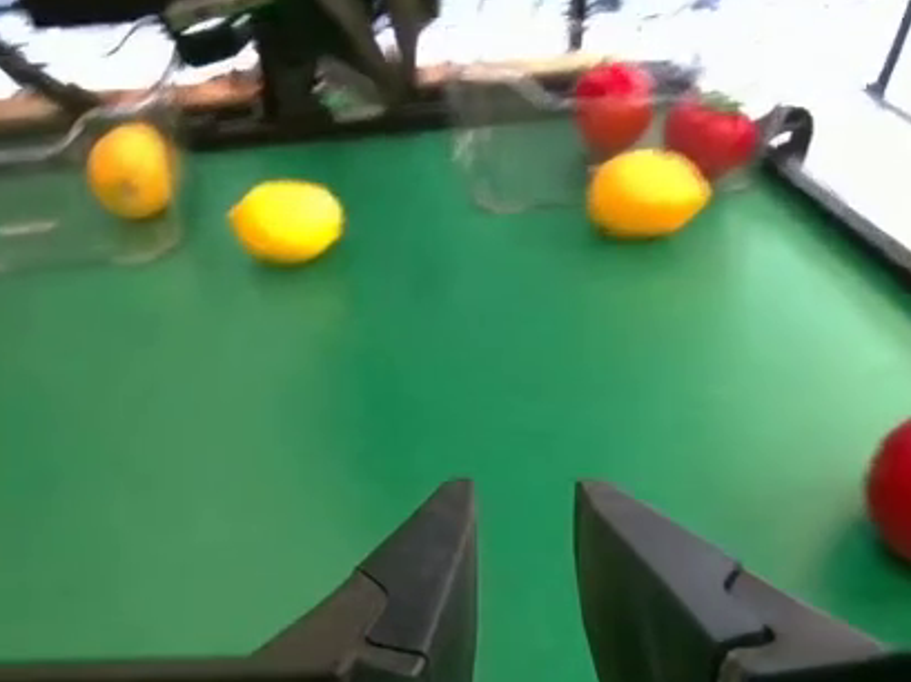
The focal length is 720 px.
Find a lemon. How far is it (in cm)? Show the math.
Position in the image: (647, 195)
Opposite edges: (589, 193), (709, 193)
Size in pixels = 709 - 589 = 120 px
Real size ~ 8.1 cm
Depth = focal length * real size / size in pixels = 720 * 8.1 / 120 = 48.6 cm
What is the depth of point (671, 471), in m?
0.35
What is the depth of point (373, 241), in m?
0.51
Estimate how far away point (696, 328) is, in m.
0.44
